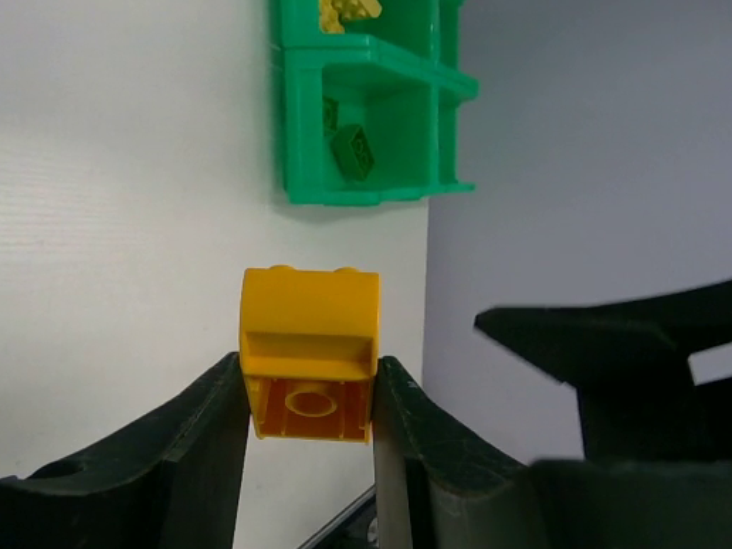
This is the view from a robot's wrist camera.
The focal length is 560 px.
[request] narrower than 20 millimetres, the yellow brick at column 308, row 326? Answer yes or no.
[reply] No
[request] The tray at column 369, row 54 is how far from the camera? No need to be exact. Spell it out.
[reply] Four hundred thirty-two millimetres
